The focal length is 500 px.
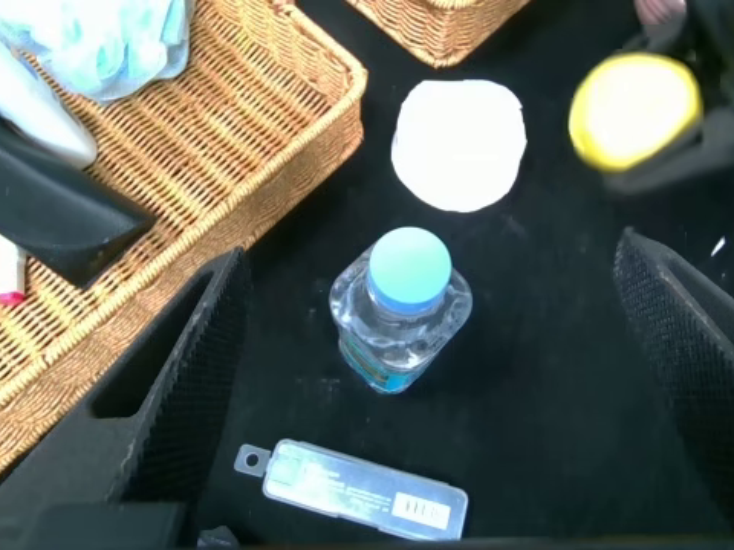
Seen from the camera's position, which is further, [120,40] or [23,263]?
[23,263]

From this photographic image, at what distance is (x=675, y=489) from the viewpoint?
31.2 cm

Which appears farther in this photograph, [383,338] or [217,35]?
[217,35]

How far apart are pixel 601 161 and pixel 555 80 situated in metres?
0.186

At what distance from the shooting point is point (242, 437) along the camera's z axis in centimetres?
32.2

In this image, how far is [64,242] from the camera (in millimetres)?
298

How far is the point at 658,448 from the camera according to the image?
12.61 inches

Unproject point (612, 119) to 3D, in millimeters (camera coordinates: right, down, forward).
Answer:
(133, -84, 258)

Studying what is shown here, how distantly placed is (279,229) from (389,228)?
81 mm

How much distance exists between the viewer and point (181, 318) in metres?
0.098

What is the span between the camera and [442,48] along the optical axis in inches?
15.68

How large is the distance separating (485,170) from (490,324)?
0.366ft

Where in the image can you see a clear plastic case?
(352,489)

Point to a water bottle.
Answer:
[402, 306]

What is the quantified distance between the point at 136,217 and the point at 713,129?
32.4 centimetres

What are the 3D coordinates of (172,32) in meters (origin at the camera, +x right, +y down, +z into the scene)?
(-0.130, -0.162, 0.334)

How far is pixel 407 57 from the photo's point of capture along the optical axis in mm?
421

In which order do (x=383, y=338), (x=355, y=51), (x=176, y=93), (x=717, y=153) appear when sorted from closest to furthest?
(x=383, y=338)
(x=717, y=153)
(x=176, y=93)
(x=355, y=51)

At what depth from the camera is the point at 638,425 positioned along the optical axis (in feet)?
1.067
